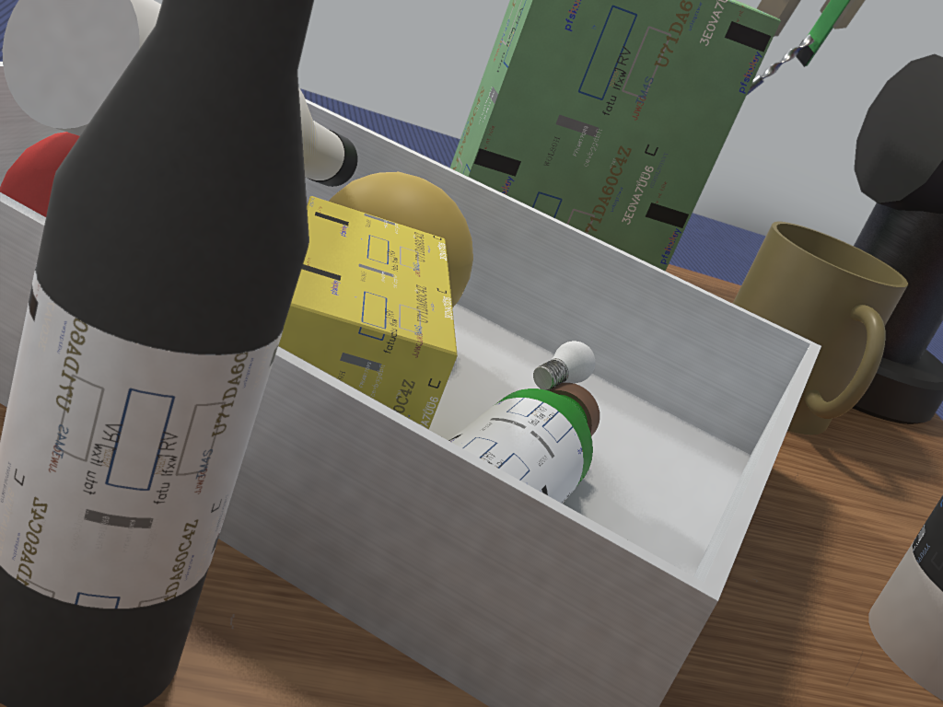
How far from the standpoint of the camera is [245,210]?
0.762ft

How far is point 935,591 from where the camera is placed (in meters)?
0.443

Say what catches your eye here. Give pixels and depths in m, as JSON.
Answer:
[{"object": "bulb", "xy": [565, 365], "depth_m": 0.490}]

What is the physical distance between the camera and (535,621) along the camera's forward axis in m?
0.329

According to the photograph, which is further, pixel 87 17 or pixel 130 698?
pixel 87 17

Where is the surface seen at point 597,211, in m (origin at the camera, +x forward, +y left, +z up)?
(0.731, -0.086, 0.098)

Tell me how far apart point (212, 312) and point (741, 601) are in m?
0.303

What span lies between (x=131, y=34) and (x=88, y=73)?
0.022 meters

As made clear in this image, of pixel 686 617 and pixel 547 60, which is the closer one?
pixel 686 617

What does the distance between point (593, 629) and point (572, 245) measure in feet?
1.043

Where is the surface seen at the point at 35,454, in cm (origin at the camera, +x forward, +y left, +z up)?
(25.2, 10.3, -2.4)

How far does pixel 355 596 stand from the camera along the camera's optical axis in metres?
0.354

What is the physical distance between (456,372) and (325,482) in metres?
0.213

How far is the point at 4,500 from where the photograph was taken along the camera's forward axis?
263 millimetres

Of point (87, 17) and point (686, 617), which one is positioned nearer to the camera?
point (686, 617)

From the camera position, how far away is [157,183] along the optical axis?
22.5cm

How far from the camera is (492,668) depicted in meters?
0.340

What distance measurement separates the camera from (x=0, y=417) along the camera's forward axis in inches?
15.32
